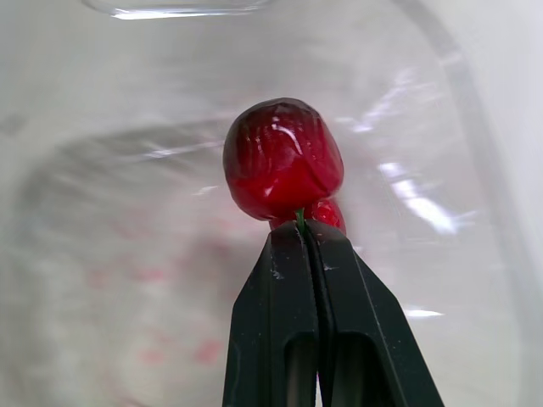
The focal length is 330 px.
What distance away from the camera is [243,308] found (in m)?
0.06

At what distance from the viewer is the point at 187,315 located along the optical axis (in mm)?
151

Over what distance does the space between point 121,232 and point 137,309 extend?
34 mm

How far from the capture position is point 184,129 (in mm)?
161

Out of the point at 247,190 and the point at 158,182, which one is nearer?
the point at 247,190

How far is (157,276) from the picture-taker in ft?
0.49

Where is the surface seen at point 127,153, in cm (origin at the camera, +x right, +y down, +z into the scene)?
(-6.4, -2.3, 15.1)

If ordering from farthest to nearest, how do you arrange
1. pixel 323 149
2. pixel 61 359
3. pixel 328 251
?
pixel 61 359 → pixel 323 149 → pixel 328 251

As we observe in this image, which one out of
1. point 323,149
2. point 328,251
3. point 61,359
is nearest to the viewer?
point 328,251

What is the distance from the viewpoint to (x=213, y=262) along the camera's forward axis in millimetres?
158

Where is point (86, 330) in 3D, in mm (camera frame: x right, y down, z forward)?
(-76, 53, 137)

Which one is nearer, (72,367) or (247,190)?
(247,190)

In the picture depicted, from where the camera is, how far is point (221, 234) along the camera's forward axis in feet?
0.53

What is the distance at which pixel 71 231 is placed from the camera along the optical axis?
0.460ft

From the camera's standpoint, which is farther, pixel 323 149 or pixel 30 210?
pixel 30 210

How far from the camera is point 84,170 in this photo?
0.14 m

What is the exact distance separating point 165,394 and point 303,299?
0.378 feet

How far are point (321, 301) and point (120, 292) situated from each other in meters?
0.11

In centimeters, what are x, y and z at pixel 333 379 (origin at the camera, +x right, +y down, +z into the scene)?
(1.2, 3.3, 6.2)

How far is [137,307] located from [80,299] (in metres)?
0.02

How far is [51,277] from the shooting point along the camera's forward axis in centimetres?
13.5

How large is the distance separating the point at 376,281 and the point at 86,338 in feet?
0.41
